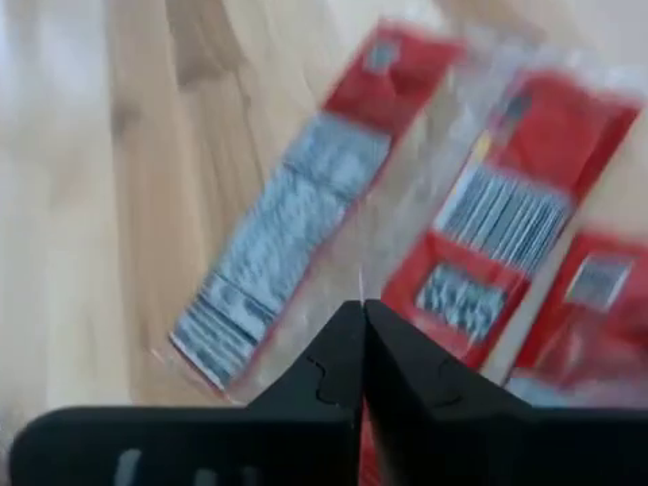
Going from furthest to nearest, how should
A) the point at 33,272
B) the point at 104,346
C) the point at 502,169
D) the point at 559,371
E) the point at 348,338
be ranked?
the point at 33,272
the point at 104,346
the point at 502,169
the point at 559,371
the point at 348,338

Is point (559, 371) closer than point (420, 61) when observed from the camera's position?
Yes

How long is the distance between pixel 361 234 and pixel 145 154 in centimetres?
12.8

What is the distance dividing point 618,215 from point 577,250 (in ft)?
0.06

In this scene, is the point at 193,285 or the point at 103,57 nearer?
the point at 193,285

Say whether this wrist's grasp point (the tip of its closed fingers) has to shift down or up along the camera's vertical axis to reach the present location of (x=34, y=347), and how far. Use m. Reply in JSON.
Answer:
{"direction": "down", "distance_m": 0.030}

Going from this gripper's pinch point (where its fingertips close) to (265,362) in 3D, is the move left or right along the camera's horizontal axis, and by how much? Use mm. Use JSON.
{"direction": "left", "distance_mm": 31}

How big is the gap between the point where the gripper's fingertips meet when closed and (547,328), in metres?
0.07

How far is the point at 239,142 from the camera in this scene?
212mm

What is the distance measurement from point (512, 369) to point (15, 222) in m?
0.26

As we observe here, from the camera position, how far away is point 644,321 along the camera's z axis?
13.2 centimetres

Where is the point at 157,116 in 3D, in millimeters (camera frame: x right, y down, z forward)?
(-90, -68, 237)

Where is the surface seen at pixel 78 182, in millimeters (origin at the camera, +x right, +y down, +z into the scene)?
(-133, -33, 236)

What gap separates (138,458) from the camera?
3.4 centimetres

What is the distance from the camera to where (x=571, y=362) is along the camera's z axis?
0.440 ft

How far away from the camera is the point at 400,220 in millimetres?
172

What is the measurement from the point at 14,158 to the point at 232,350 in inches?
7.83

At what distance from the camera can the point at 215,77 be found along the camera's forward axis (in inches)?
9.22

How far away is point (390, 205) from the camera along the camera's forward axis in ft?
0.58

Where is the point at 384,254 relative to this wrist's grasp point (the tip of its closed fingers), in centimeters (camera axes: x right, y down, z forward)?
(1.4, -1.5, 6.0)

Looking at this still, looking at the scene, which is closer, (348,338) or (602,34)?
(348,338)

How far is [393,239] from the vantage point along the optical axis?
17.0 centimetres

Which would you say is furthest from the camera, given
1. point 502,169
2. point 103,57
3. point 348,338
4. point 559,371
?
point 103,57

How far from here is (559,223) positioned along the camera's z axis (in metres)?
0.15

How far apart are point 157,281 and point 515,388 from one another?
15.0 centimetres

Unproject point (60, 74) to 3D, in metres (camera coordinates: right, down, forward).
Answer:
(-0.171, -0.109, 0.280)

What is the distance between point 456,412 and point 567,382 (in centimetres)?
9.7
